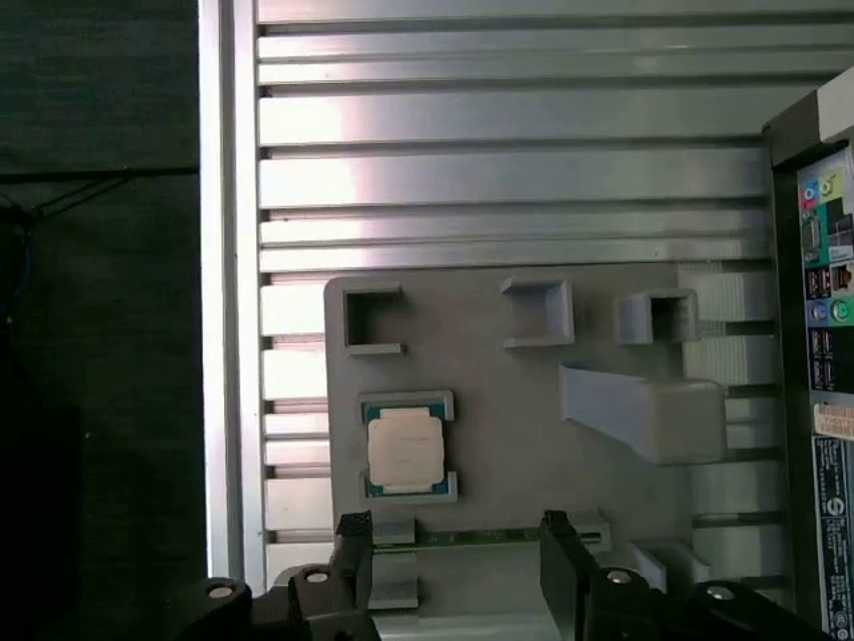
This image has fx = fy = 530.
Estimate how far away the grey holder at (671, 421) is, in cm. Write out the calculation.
Actual size ~ 2.7 cm
Opposite edges: (638, 452), (645, 379)
Size in the image = sqrt((645 - 638)**2 + (452 - 379)**2) = 73 px
Depth = focal length * actual size / size in the image = 530 * 2.7 / 73 = 19.6 cm
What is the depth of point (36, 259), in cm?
118.2
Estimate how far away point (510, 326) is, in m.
0.324
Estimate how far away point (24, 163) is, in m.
1.198
